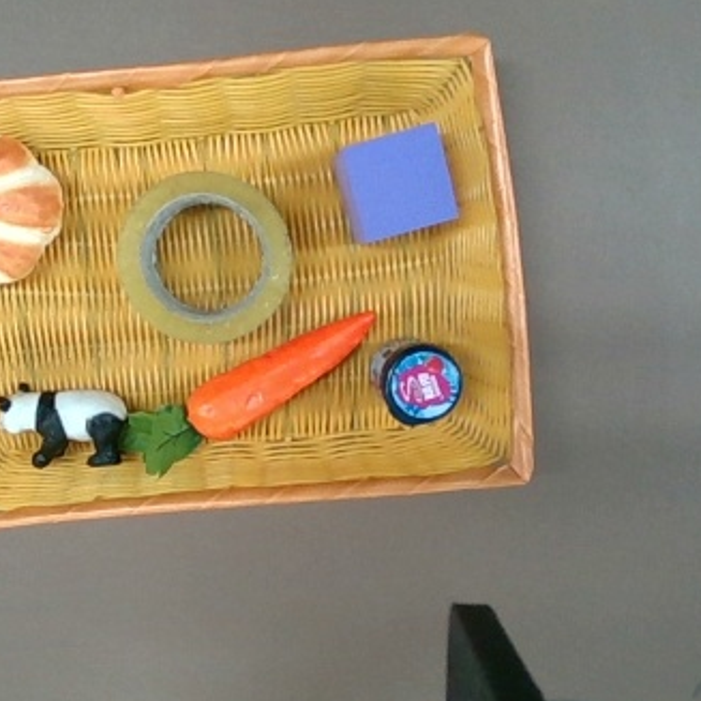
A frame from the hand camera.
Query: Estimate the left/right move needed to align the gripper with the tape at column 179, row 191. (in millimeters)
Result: left by 39
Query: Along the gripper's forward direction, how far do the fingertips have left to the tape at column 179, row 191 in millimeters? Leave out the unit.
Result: 375
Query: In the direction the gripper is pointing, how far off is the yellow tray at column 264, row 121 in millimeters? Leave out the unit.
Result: 413
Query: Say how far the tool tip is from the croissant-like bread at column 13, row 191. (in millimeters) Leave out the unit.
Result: 422
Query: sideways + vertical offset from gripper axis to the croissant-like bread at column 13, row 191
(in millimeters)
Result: left by 144 and up by 124
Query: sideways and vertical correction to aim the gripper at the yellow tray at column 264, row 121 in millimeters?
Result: right by 16 and up by 174
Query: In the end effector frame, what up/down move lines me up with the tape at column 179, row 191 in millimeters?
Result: up by 123
